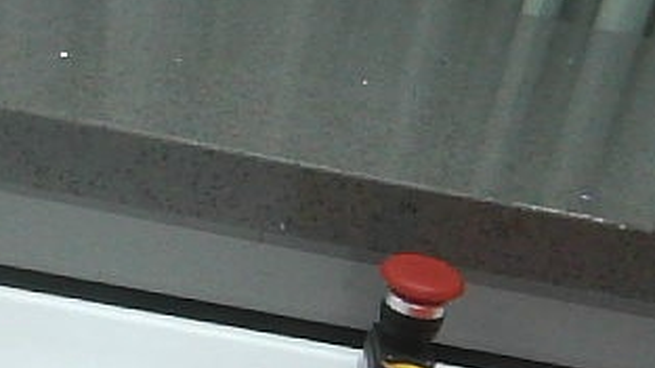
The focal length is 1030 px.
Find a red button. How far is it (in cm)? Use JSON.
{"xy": [418, 278], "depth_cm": 46.2}
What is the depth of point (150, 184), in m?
0.518
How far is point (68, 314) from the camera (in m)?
0.530
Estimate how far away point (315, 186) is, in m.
0.515
